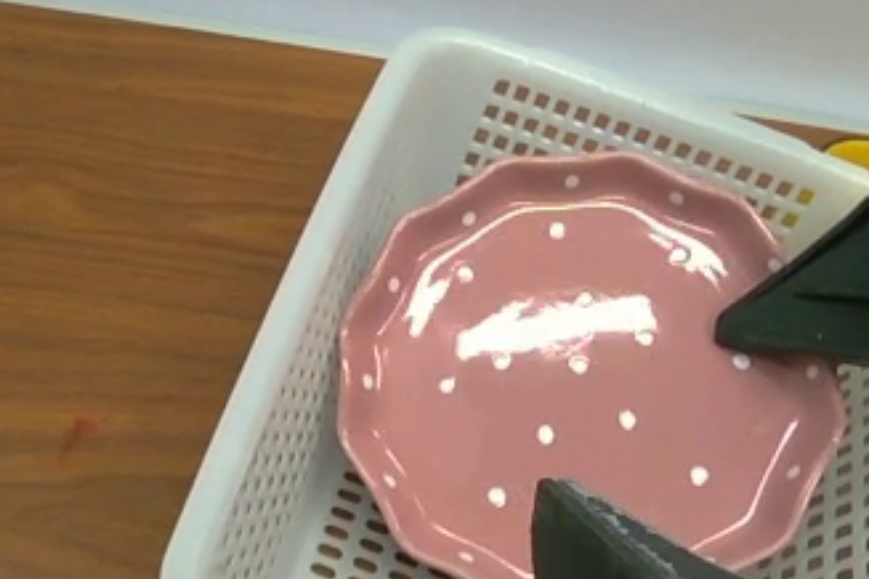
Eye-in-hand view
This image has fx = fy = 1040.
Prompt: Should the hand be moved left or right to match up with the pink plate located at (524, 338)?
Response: Right.

